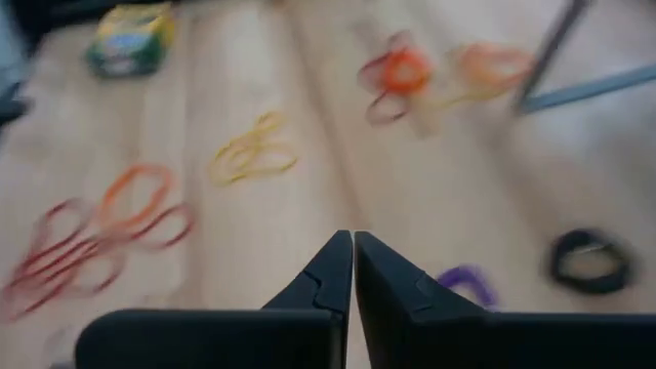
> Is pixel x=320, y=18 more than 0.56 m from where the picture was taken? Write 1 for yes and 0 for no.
0
